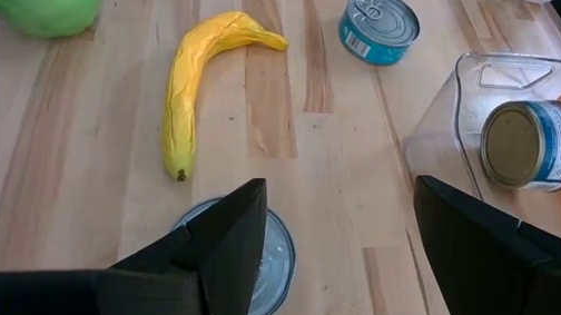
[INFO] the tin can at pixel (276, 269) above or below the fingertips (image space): Below.
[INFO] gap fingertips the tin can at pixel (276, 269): 5.8 inches.
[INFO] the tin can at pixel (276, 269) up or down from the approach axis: Down.
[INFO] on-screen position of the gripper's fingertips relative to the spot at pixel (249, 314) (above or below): Above.
